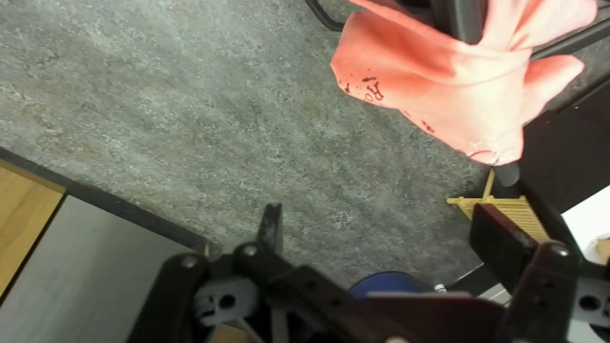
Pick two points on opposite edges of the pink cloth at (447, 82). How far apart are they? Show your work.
Actual span ≈ 24.6 cm
Edges: (338, 82), (569, 82)
Span in the image = 569 - 338 = 231 px
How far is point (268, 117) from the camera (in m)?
1.365
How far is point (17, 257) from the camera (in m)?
1.028
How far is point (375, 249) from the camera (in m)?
1.910
